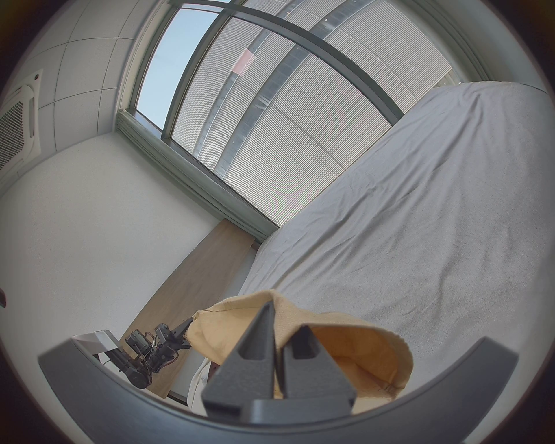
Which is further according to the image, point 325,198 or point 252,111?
point 252,111

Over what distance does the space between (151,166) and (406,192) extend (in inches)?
84.67

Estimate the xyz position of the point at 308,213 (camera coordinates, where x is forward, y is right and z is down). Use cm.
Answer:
(101.1, 21.6, -5.7)

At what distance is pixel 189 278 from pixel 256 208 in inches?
35.63

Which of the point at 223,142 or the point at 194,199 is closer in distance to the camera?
the point at 223,142

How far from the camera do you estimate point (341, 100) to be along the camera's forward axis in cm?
85.3

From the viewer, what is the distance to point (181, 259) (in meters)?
1.062

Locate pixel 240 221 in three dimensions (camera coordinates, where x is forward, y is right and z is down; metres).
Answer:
(1.452, -0.358, -0.008)

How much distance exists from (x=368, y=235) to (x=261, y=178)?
1115 millimetres

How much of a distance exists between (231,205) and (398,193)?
127.6cm

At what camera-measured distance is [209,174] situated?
4.655 ft

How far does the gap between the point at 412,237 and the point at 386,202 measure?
187 mm

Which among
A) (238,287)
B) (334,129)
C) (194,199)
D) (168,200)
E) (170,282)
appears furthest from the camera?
(194,199)

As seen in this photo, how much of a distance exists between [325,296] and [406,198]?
0.371 meters

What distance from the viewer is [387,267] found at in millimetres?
285

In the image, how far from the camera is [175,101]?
1055mm

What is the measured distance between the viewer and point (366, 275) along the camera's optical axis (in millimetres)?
321

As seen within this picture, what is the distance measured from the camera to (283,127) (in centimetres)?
107.1

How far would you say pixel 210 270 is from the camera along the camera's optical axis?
1091 mm

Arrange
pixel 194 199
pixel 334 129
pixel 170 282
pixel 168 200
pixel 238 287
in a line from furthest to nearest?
1. pixel 194 199
2. pixel 168 200
3. pixel 238 287
4. pixel 334 129
5. pixel 170 282

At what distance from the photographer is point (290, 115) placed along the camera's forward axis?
100.8 cm

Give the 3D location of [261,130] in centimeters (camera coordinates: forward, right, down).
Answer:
(112.2, -12.7, -75.8)

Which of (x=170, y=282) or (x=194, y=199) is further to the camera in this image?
(x=194, y=199)
